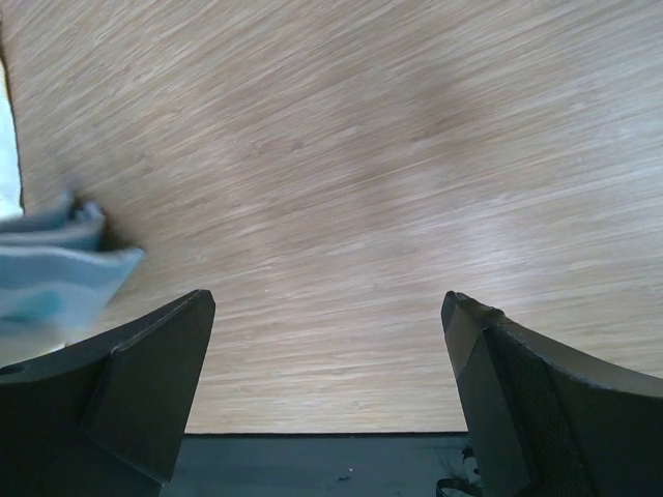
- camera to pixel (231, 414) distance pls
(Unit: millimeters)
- Around 413 mm
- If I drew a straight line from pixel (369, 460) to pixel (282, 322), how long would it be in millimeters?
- Around 148 mm
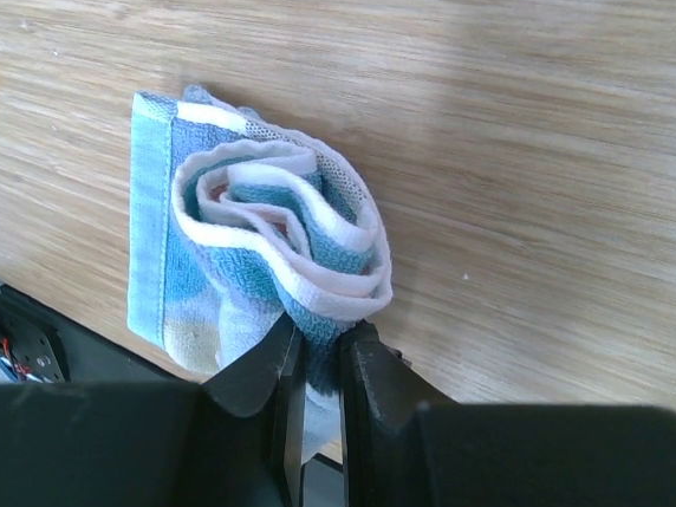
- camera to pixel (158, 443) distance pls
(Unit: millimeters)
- Around 32 mm
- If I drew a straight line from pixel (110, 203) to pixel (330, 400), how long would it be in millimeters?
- Around 177 mm
